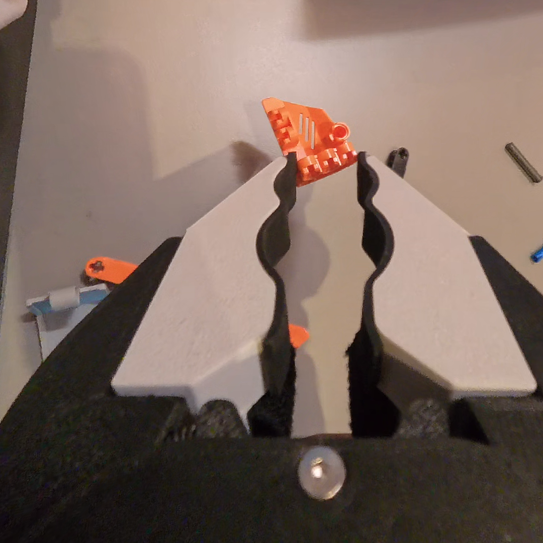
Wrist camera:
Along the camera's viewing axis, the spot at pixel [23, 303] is 0.163 m out.
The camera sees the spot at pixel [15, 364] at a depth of 0.165 m.
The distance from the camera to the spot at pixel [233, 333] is 0.076 m.
